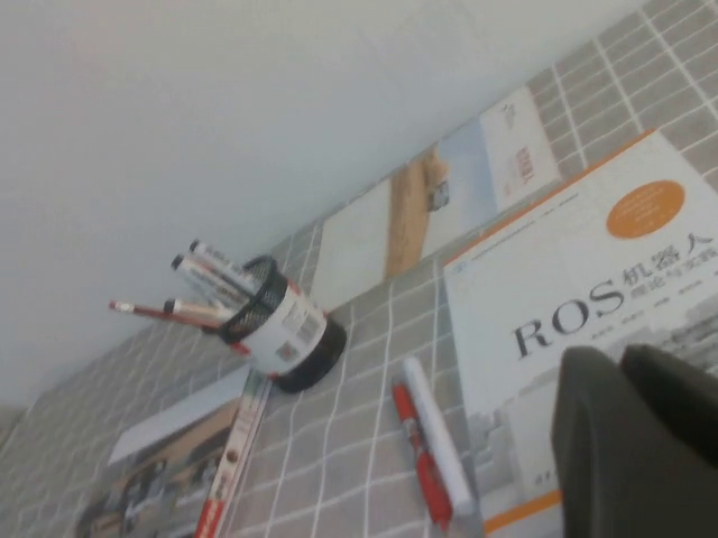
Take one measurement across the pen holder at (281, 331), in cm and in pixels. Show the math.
Actual span ≈ 7.6 cm
Edges: (245, 359), (307, 297)
Span in pixels = √((307 − 245)² + (359 − 297)²) = 88 px
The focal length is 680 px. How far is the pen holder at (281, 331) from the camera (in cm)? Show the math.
Distance from the camera = focal length × actual span / span in pixels = 680 × 7.6 / 88 = 58.7 cm
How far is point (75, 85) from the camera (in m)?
0.794
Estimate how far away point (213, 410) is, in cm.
65.4
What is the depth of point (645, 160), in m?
0.464
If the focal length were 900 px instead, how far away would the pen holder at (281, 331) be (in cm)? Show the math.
Distance from the camera = focal length × actual span / span in pixels = 900 × 7.6 / 88 = 77.7 cm
